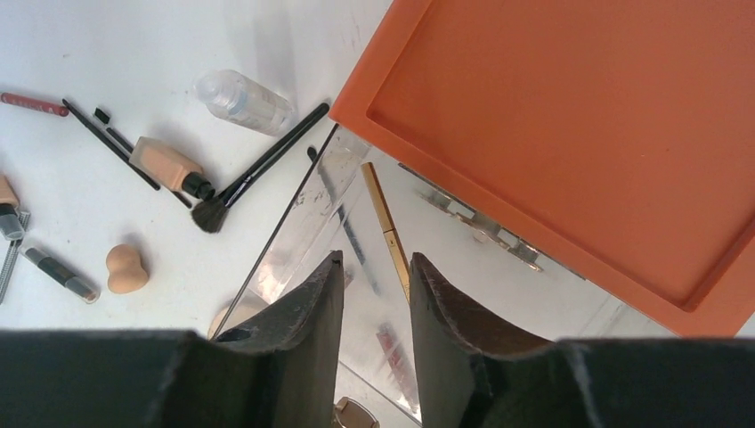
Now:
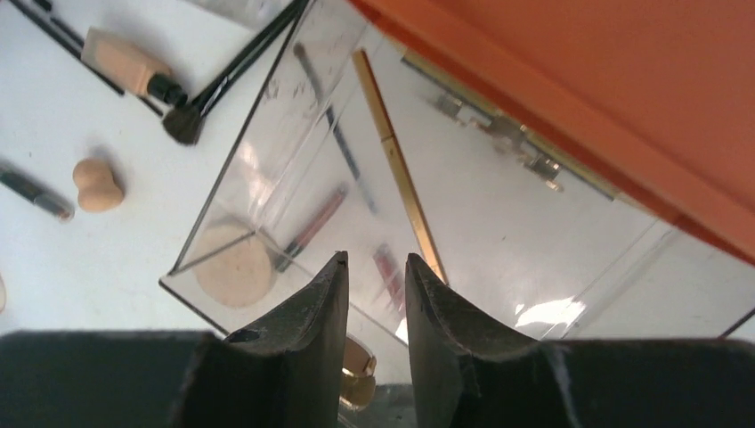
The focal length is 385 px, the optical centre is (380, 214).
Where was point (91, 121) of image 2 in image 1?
[127, 212]
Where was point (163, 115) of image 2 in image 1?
[192, 207]
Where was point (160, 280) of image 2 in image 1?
hidden
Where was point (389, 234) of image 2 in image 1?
[390, 313]
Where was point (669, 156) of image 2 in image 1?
[582, 252]
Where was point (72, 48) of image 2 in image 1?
[122, 153]
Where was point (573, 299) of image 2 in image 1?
hidden
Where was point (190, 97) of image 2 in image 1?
[217, 192]
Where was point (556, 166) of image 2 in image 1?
[534, 250]
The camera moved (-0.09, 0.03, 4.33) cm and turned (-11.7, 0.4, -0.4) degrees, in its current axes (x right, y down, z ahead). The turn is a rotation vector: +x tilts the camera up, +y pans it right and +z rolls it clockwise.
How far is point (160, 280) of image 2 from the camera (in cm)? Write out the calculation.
Match in image 1: hidden, so can't triangulate
Estimated depth: about 41.8 cm
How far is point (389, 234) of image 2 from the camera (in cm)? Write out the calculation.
Match in image 1: (390, 313)
Lens distortion: small
With the camera's turn undone = (390, 313) rotated by (11.7, -0.4, 0.4) degrees = (387, 232)
Disparity in x = 387 - 389 = -2 px, too small to triangulate
Estimated depth: about 34.7 cm
